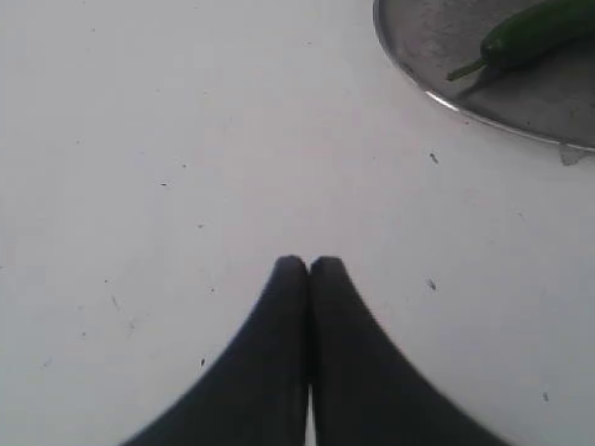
Question: To get my fingers lined up with the chilli at (x=549, y=26), which way and how far do I move sideways?
Answer: 5.5 inches right

Question: Find a plate and give the pixel.
Answer: (x=426, y=8)

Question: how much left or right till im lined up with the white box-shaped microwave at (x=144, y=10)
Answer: no white box-shaped microwave in this image

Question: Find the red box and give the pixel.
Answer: red box not found

